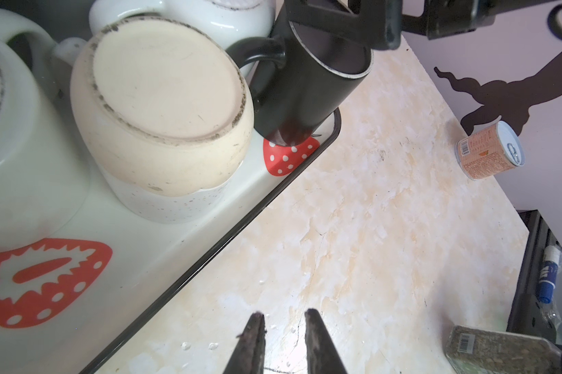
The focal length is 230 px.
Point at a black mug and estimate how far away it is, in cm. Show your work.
Location: (312, 67)
Endpoints: (258, 37), (334, 109)
Span in the image = √((334 - 258)² + (109 - 37)²) = 105 px
Physical span ≈ 8.1 cm
Depth = focal length × physical span / span in the image = 230 × 8.1 / 105 = 17.7 cm
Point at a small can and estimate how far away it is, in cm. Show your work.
Location: (490, 152)
Endpoints: (481, 130), (496, 173)
Span in the image = √((496 - 481)² + (173 - 130)²) = 46 px
Physical span ≈ 7.0 cm
Depth = focal length × physical span / span in the image = 230 × 7.0 / 46 = 35.0 cm
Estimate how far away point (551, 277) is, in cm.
40.1
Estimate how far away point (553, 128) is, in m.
0.420
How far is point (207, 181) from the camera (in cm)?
11.8
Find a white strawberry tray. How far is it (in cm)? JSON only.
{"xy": [54, 301], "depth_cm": 13.7}
